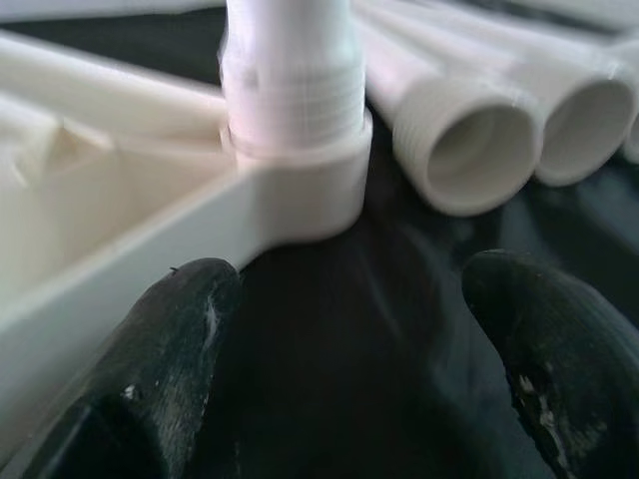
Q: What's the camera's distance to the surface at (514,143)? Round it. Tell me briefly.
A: The camera is separated from the surface at (514,143) by 5 in.
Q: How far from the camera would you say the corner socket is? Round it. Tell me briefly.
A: The z-distance from the camera to the corner socket is 5 in.
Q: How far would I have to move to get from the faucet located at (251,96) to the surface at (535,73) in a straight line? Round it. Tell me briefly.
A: No faucet in view, so I can't say.
